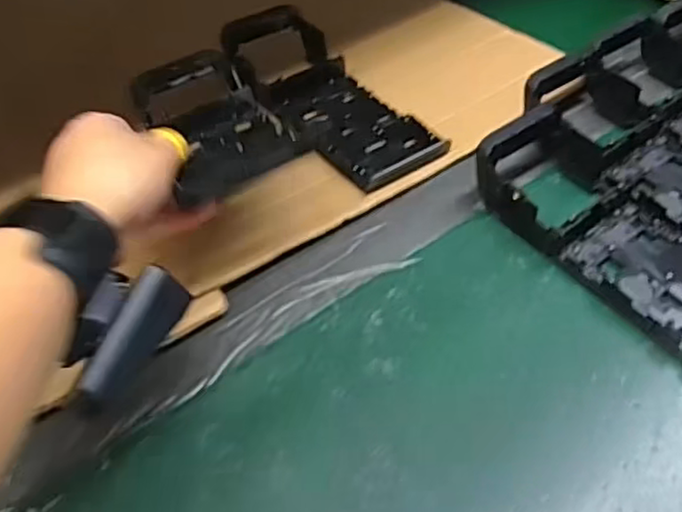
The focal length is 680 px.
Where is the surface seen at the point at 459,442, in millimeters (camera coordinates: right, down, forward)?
(60, 92, 346)

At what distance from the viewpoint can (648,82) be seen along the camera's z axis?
21.29 inches

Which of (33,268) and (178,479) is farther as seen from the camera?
(178,479)

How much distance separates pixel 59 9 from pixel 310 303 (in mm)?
416

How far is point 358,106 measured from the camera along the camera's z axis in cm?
52.7

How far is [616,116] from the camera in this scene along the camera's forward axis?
1.623ft

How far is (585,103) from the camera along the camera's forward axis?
1.711 feet

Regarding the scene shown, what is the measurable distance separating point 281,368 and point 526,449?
135 millimetres

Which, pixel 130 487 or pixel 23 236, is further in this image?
pixel 130 487

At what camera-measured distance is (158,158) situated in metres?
0.350

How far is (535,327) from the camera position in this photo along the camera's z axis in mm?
386

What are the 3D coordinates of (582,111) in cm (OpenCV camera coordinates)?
(19.4, -11.6, 51.9)

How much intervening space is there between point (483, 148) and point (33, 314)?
27.5cm

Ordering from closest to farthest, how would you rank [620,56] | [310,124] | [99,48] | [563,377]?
[563,377], [310,124], [620,56], [99,48]

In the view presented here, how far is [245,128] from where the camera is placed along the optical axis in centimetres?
45.6

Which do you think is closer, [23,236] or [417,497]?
[23,236]

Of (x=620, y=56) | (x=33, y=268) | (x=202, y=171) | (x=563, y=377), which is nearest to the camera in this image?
(x=33, y=268)

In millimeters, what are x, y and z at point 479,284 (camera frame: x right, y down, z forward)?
(85, 16, 409)

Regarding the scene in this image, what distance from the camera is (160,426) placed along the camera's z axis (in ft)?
1.206

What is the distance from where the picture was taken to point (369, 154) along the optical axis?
0.477m

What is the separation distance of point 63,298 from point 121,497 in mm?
110

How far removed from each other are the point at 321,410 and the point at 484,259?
13.9 cm

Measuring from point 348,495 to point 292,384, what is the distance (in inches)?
2.66
